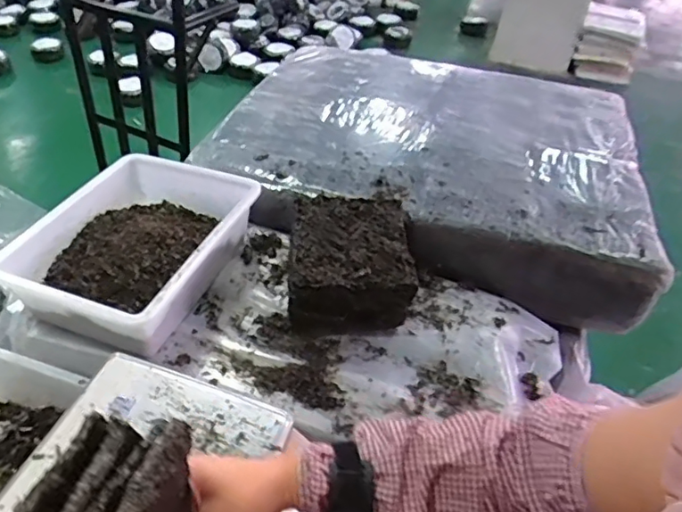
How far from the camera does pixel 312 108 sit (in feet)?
4.05

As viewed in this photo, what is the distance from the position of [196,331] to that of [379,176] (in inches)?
17.31

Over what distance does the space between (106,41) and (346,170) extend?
94.3cm

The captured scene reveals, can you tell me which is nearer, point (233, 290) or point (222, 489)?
point (222, 489)

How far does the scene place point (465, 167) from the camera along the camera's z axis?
1076 millimetres

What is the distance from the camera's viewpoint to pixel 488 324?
0.88 m

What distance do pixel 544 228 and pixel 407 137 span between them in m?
0.34

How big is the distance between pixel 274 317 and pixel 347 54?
832 millimetres

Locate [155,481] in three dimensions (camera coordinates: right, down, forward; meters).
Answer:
(-0.118, 0.144, 0.354)

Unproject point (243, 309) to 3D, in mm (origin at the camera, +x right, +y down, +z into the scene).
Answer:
(-153, 83, 882)

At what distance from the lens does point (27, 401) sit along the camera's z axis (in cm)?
84.6

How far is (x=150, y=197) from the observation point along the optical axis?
1.02 m

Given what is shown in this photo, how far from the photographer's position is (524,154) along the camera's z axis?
112.3cm

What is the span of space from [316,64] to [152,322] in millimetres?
949

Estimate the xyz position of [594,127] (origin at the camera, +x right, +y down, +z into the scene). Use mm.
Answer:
(537, -275, 1253)

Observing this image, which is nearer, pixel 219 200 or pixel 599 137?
pixel 219 200

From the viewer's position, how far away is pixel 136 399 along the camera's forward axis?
2.003 ft

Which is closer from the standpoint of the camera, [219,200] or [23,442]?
[23,442]

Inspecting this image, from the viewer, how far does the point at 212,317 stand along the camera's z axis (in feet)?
2.84

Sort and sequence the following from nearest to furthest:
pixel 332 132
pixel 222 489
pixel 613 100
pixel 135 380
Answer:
pixel 222 489, pixel 135 380, pixel 332 132, pixel 613 100

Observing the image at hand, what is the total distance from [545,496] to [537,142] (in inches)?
35.37

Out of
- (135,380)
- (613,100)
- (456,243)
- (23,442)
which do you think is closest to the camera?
(135,380)

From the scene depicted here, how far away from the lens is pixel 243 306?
0.89 metres
